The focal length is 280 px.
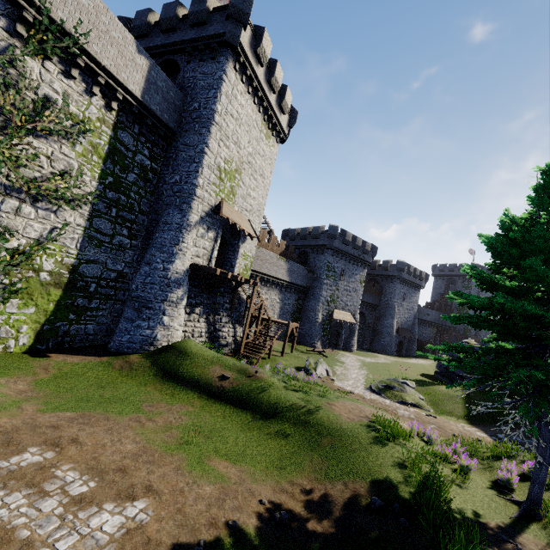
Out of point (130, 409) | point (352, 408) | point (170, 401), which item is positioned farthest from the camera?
point (352, 408)

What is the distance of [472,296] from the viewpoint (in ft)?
27.4

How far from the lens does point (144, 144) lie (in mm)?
16422

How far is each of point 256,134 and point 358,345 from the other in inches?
1633

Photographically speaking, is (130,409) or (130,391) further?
(130,391)

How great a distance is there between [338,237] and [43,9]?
33692 millimetres

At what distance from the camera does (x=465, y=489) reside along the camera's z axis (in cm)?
884

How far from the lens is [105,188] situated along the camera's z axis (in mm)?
14680

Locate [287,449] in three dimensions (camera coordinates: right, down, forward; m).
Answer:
(0.44, 6.24, 9.81)

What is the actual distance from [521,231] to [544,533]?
815cm

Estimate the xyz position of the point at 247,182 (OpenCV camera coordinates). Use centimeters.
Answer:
(-224, -742, 2208)

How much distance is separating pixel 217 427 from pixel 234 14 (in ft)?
75.0

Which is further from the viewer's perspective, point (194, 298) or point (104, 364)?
point (194, 298)

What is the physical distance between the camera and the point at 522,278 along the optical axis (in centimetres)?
809

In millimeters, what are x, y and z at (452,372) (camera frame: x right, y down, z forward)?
(21033, 11561, 32594)

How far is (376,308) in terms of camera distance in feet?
171

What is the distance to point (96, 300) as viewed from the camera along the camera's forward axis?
1527cm

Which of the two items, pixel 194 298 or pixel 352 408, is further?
pixel 194 298

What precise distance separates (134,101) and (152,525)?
1807cm

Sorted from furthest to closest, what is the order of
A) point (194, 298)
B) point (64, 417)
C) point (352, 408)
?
point (194, 298)
point (352, 408)
point (64, 417)

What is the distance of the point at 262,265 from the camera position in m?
30.2

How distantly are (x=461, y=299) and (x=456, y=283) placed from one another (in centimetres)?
7011

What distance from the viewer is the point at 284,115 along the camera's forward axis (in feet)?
82.4
